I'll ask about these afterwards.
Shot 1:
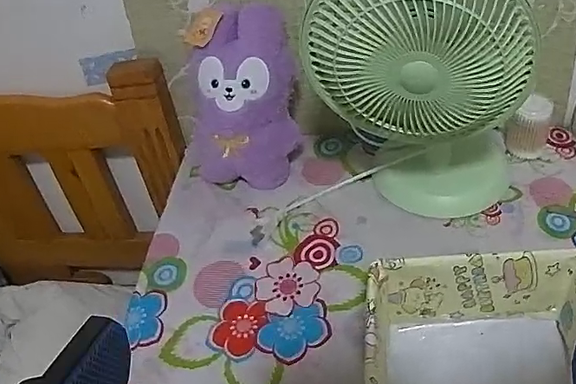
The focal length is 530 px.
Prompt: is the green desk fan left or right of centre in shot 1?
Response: right

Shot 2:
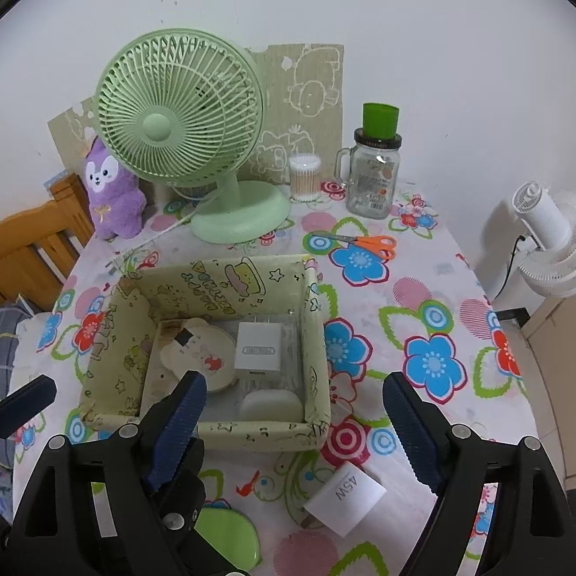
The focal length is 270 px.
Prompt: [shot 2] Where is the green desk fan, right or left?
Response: left

